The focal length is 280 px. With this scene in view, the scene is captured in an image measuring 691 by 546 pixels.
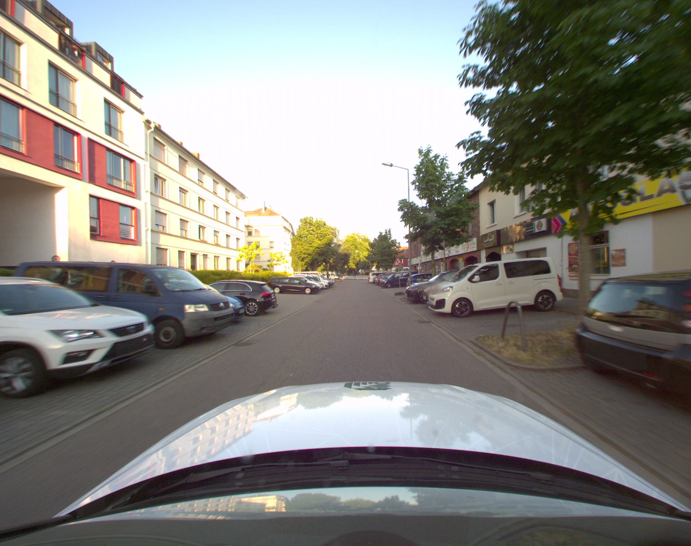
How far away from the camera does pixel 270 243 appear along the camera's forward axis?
232 feet

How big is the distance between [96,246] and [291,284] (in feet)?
42.3

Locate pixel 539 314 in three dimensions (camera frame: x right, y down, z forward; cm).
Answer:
(629, 132, 874)

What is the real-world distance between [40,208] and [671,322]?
84.6ft

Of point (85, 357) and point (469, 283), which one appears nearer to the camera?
point (85, 357)

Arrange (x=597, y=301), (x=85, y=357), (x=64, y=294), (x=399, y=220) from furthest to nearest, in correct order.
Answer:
(x=399, y=220), (x=64, y=294), (x=85, y=357), (x=597, y=301)

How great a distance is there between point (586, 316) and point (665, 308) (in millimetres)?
986

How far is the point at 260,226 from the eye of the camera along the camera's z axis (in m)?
70.2

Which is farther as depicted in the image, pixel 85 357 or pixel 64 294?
pixel 64 294

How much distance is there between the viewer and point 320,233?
3746 cm

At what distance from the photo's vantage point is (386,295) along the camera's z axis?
71.0ft

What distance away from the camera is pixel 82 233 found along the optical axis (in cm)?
1845

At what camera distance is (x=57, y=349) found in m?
4.19

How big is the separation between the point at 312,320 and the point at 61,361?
6586 millimetres

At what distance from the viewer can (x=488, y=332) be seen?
21.8 ft

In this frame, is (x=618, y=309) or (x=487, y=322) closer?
(x=618, y=309)

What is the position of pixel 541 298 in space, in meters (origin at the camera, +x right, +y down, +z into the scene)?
(6.86, 0.86, 9.45)

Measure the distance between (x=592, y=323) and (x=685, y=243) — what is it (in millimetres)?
7441

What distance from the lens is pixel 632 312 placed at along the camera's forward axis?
3.36 meters

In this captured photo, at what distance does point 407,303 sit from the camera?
1534 centimetres

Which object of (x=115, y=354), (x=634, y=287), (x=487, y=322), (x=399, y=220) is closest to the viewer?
(x=634, y=287)

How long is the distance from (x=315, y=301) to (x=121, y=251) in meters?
14.5

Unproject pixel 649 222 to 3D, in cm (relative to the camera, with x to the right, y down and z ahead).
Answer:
(971, -159, 840)
